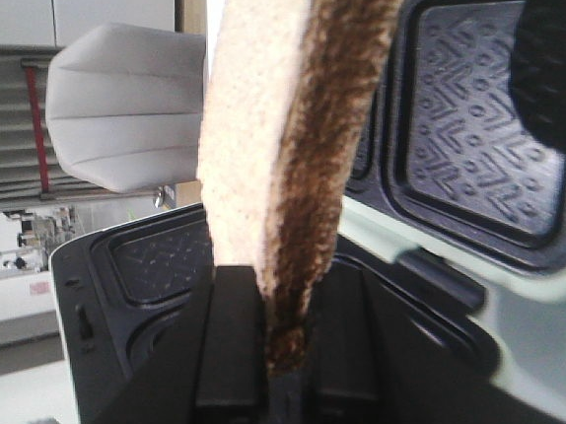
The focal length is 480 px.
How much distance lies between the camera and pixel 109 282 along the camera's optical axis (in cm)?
28.5

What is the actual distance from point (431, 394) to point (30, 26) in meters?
3.101

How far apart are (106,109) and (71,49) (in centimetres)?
19.0

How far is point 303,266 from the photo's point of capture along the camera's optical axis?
0.350 feet

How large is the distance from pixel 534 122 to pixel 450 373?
0.164 m

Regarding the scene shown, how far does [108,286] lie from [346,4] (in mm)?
237

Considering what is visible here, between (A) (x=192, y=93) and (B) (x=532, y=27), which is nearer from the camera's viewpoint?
(B) (x=532, y=27)

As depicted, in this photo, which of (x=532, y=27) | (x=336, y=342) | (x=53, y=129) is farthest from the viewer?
(x=53, y=129)

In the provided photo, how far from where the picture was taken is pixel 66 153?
4.715 ft

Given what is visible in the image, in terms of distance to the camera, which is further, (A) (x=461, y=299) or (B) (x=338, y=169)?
(A) (x=461, y=299)

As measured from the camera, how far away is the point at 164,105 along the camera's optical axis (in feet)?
4.971

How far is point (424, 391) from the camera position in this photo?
7.3cm

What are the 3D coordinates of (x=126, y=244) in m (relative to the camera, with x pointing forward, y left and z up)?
(0.333, 0.107, -0.022)

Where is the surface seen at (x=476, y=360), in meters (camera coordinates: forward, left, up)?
(0.206, -0.081, -0.062)

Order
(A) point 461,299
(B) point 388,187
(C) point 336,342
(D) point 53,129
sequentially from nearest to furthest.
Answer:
(C) point 336,342 < (A) point 461,299 < (B) point 388,187 < (D) point 53,129

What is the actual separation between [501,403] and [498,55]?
0.613 feet

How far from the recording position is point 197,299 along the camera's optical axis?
0.101m

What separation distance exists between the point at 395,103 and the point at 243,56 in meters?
0.172

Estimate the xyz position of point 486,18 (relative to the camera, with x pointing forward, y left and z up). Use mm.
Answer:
(219, -93, 89)

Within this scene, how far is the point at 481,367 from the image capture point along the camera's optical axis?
0.676 feet

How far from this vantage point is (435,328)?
0.224 meters

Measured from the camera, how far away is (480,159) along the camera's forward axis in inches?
9.20

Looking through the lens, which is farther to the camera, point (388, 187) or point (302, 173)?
point (388, 187)
